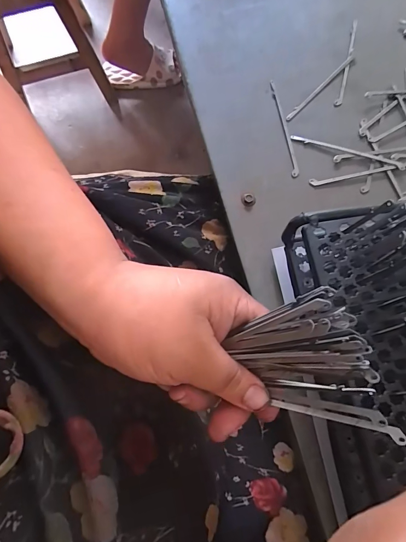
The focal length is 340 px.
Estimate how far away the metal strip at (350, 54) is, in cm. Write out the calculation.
Edge pixels: (357, 20), (337, 106)
Real size ≈ 9.5 cm
Apparent size = √((357 − 337)² + (106 − 20)²) = 88 px
Distance from the camera = focal length × real size / apparent size = 340 × 9.5 / 88 = 36.7 cm
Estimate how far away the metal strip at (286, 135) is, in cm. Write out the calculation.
Edge pixels: (273, 81), (296, 177)
Real size ≈ 10.1 cm
Apparent size = √((296 − 273)² + (177 − 81)²) = 99 px
Distance from the camera = focal length × real size / apparent size = 340 × 10.1 / 99 = 34.7 cm
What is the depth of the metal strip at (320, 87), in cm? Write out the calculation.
Edge pixels: (286, 121), (353, 57)
Real size ≈ 9.7 cm
Apparent size = √((353 − 286)² + (121 − 57)²) = 93 px
Distance from the camera = focal length × real size / apparent size = 340 × 9.7 / 93 = 35.5 cm
